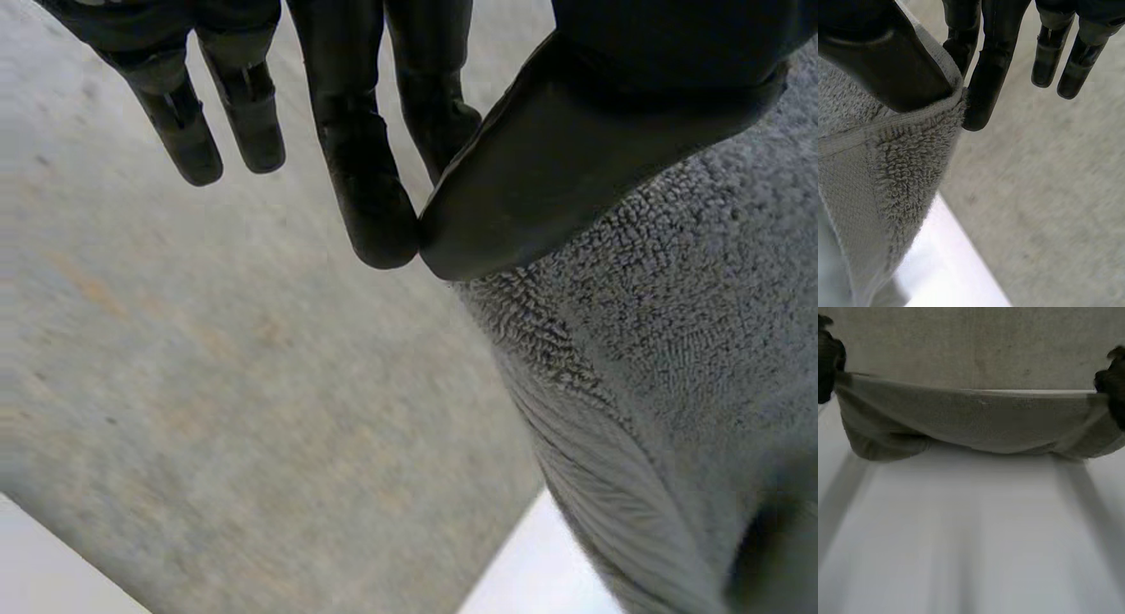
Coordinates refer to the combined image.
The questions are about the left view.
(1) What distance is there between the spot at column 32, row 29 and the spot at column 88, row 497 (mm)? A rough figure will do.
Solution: 578 millimetres.
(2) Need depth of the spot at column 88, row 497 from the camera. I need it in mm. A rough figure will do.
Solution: 561 millimetres.
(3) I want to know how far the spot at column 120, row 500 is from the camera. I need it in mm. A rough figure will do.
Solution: 567 millimetres.
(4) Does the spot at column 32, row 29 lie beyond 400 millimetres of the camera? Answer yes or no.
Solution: Yes.
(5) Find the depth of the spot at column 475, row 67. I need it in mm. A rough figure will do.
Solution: 736 millimetres.
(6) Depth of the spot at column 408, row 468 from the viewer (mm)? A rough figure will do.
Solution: 636 millimetres.
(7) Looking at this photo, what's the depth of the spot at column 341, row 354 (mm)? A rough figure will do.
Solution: 639 millimetres.
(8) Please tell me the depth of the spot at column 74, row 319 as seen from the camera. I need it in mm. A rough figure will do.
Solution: 584 millimetres.
